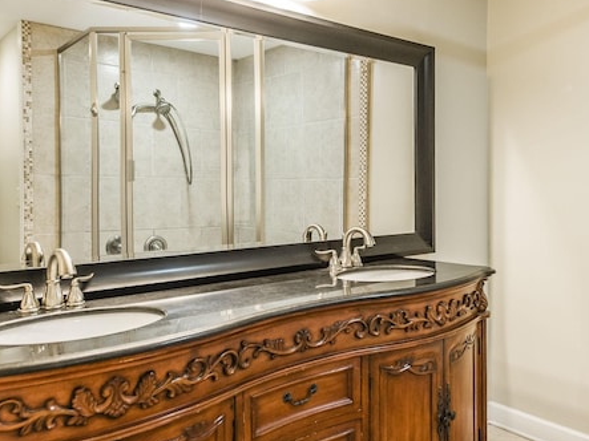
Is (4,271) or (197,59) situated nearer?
(4,271)

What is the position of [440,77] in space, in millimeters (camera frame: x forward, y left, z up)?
(2539, -725, 708)

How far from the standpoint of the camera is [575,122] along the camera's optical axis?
2.41m

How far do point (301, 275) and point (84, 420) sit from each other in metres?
1.00

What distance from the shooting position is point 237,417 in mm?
1336

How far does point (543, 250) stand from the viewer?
2559 millimetres

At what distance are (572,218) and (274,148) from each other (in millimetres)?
1502

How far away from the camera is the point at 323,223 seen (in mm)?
2154

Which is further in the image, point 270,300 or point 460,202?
point 460,202

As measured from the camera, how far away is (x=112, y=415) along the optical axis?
3.62 feet

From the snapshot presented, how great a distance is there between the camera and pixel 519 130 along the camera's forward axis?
2.63 metres

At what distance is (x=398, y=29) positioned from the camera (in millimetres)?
2365

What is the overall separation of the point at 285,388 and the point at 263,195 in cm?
76

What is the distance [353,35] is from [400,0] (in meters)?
0.39

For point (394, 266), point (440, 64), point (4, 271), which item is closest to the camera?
point (4, 271)

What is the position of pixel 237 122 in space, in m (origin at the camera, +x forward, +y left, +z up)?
(1.91, 0.20, 0.35)

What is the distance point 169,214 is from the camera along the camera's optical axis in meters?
1.77

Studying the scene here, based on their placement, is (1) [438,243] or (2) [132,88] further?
(1) [438,243]

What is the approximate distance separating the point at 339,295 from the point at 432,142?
3.89 feet

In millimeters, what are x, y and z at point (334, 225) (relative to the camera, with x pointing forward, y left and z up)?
(2186, -168, -18)

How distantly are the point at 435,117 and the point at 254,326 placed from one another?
1601mm

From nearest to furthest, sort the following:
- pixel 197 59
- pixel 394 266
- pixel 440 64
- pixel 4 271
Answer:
pixel 4 271
pixel 197 59
pixel 394 266
pixel 440 64

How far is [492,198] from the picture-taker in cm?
277
